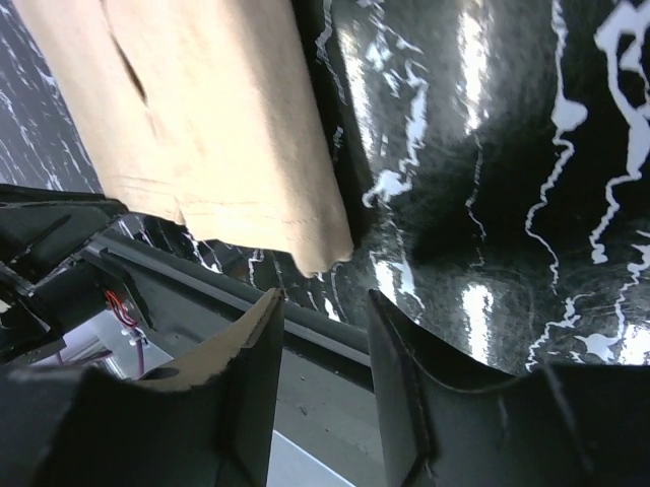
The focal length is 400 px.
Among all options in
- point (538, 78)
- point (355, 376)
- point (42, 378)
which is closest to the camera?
point (42, 378)

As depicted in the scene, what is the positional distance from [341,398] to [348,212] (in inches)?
5.14

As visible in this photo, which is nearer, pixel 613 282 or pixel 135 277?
pixel 613 282

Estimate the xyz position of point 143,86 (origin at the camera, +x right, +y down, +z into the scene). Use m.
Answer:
(-0.092, -0.080, 0.195)

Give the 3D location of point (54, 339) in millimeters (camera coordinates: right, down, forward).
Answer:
(-284, 95, 406)

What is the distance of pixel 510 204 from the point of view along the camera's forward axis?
0.113m

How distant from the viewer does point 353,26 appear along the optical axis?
116 millimetres

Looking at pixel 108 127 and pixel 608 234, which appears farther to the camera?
pixel 108 127

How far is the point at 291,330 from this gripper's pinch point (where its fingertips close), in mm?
108

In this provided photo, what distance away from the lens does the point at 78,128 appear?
0.879 feet

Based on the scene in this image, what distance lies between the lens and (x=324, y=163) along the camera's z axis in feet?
0.471

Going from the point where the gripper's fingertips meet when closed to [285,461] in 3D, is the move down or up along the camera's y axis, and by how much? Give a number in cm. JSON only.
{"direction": "down", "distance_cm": 18.1}

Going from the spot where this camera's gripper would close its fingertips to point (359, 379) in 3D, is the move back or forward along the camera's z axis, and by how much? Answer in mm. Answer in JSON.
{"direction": "forward", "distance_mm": 68}

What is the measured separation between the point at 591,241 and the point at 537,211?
0.050 ft

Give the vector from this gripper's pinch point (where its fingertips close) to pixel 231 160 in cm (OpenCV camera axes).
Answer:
(-4.1, -5.7, 2.3)

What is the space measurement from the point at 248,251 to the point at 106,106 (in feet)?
0.393

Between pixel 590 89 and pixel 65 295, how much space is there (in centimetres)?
48.2

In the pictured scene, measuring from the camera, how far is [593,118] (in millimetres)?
90

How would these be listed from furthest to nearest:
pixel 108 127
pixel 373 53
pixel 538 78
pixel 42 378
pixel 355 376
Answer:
pixel 108 127 > pixel 355 376 > pixel 373 53 > pixel 538 78 > pixel 42 378

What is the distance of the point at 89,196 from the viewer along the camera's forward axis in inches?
11.36

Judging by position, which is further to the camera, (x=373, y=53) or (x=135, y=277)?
(x=135, y=277)

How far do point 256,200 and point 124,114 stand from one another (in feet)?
0.360

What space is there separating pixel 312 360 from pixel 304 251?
106 millimetres

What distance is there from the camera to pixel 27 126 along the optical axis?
0.372 m

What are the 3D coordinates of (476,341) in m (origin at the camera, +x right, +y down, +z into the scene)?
(0.055, 0.035, 0.147)

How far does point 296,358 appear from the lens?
0.818 feet

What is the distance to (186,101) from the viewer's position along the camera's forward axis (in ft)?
0.592
